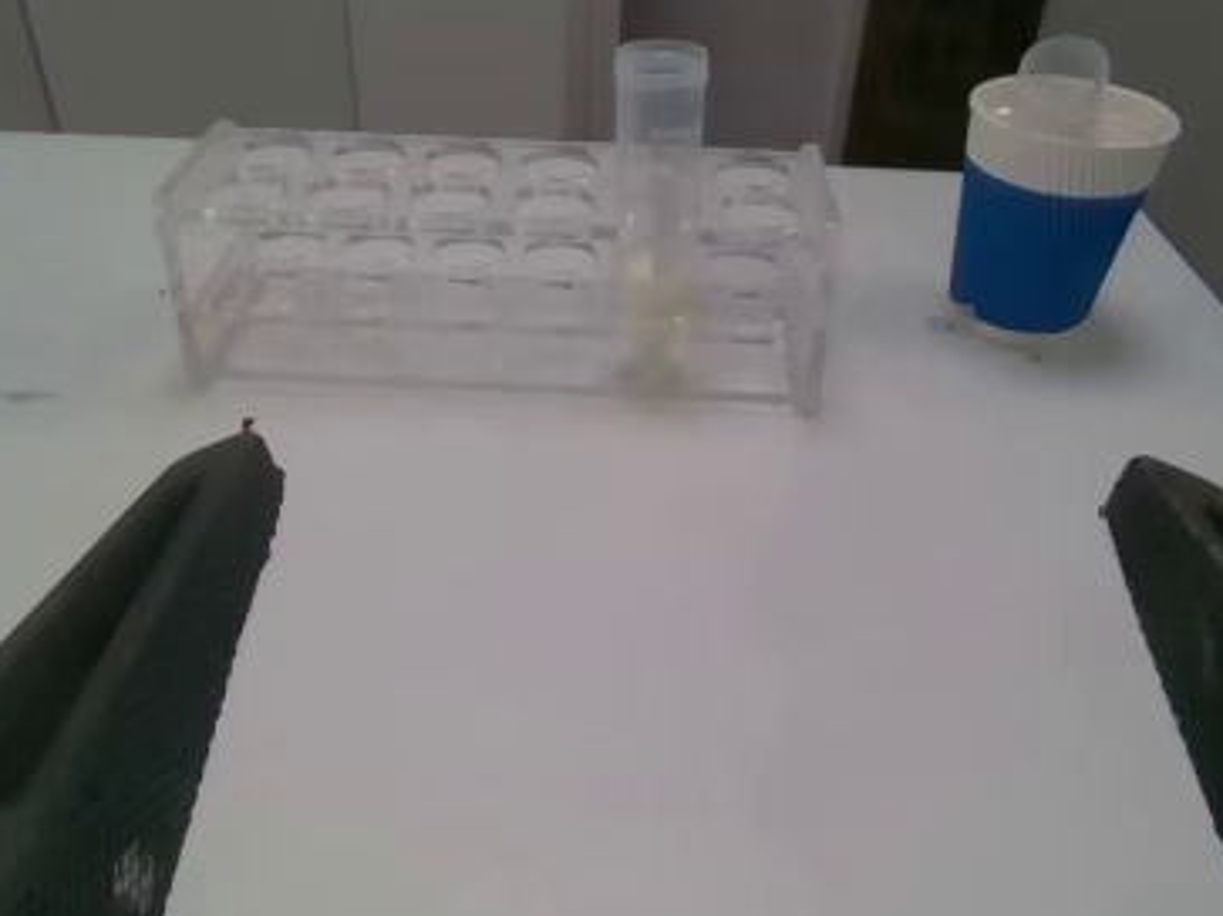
The blue-and-white paper cup is approximately 3 inches in width.
The distance between the lens and the blue-and-white paper cup is 16 inches.
